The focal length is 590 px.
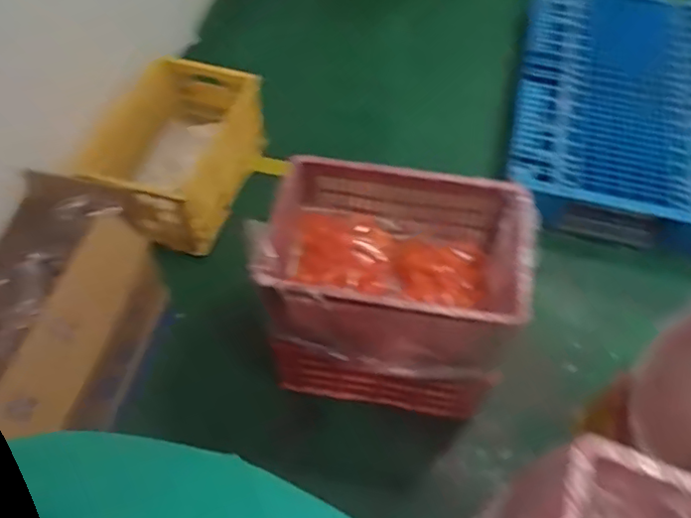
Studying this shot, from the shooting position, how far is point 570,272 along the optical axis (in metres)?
1.682

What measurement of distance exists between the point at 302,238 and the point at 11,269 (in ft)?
1.892

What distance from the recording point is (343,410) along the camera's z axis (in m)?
1.439

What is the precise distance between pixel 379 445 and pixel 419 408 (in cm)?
14.4

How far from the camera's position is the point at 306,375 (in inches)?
53.80

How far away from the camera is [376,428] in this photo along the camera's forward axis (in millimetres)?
1423

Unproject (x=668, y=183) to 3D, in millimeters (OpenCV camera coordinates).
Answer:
(873, -205, 1607)

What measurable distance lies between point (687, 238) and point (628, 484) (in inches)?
46.32

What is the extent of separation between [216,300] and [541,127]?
1013 millimetres

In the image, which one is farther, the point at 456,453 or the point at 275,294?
the point at 456,453

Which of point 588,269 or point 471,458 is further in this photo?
point 588,269

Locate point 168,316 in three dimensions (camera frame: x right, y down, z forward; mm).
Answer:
(-440, 142, 1479)

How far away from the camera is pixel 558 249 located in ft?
5.451

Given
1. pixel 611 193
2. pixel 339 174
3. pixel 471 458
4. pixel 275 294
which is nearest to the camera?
pixel 275 294

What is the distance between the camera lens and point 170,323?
148.4 cm

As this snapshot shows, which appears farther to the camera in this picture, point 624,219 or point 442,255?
point 624,219

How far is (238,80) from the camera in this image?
1639 millimetres

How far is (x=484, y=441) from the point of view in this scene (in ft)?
4.429

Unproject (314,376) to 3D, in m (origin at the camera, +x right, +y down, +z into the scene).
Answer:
(-0.072, 0.270, 1.365)

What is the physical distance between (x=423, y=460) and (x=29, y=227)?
3.216ft

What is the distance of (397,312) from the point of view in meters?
1.010

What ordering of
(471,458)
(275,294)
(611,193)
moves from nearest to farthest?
(275,294) < (471,458) < (611,193)

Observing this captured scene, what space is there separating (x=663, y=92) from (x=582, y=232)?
0.542 meters
